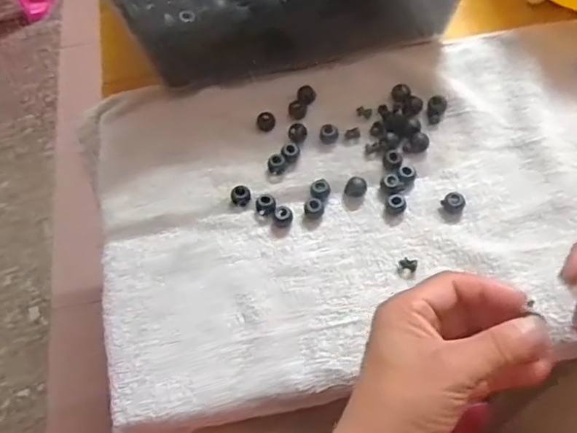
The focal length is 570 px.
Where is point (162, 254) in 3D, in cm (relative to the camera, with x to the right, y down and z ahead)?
(-9.5, 2.9, 43.3)

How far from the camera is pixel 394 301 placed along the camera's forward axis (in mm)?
337

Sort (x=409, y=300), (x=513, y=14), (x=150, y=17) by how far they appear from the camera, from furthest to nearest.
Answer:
1. (x=513, y=14)
2. (x=150, y=17)
3. (x=409, y=300)

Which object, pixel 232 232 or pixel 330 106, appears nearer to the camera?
pixel 232 232

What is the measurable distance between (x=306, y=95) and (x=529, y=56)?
19.2 cm

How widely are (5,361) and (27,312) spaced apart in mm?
82

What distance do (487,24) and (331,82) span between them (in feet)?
0.579

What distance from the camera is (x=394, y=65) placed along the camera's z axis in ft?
1.634

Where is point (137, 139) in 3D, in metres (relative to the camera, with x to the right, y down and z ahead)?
(-0.125, -0.064, 0.475)

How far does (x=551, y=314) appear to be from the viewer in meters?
0.390

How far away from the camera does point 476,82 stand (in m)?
0.487

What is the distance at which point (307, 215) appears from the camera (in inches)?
17.17

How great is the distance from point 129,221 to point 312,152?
0.155m

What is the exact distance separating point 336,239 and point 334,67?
0.165 m

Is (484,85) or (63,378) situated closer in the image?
(484,85)

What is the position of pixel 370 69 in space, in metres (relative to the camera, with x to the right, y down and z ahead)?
(0.071, -0.127, 0.498)

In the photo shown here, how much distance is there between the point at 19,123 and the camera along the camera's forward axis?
113.7 centimetres

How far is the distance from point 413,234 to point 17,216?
34.56 inches

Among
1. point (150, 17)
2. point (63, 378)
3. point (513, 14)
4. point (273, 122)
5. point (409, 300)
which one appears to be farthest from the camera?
point (63, 378)

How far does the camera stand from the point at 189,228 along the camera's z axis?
442 mm

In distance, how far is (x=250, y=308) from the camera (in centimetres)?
40.6

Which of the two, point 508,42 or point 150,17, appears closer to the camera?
point 150,17

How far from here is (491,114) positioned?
47.1 cm
